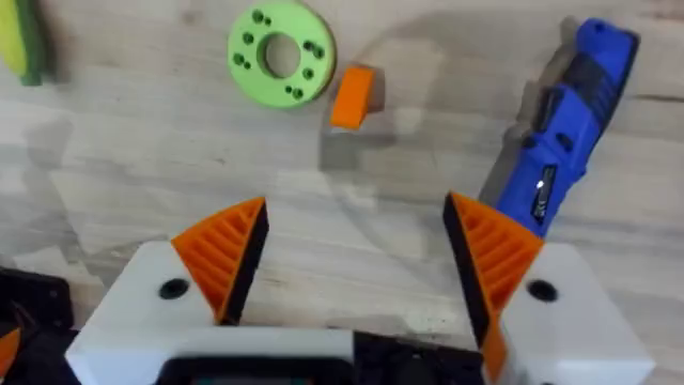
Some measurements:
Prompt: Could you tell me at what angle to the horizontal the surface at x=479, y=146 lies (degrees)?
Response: 0

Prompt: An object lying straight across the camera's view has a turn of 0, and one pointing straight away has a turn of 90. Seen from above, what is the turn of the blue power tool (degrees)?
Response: 71

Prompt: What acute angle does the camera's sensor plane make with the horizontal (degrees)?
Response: 20

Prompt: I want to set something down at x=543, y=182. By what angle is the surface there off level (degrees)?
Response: 9

